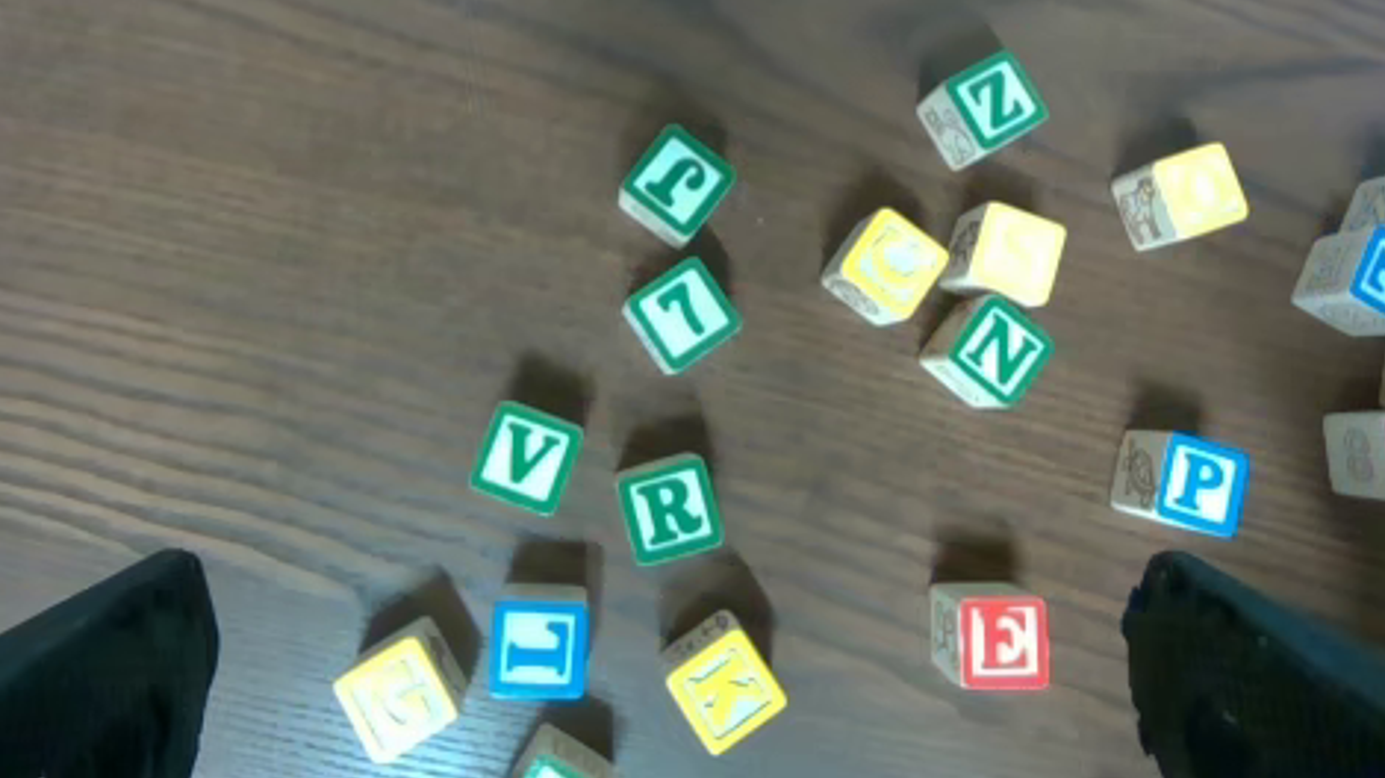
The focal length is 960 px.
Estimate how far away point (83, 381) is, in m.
0.340
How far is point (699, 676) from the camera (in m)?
0.312
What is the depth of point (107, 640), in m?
0.080
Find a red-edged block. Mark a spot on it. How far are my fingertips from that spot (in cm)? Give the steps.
Where the fingertips would meet: at (651, 610), depth ≈ 9.5 cm
Red-edged block: at (991, 652), depth ≈ 32.0 cm
Ahead = object depth - fingertip depth = 32.0 - 9.5 = 22.5 cm
Right of the fingertips ≈ 11.2 cm
Down from the fingertips ≈ 9.4 cm
Distance = √(ahead² + right² + down²) = √(22.5² + 11.2² + 9.4²) = 26.8 cm
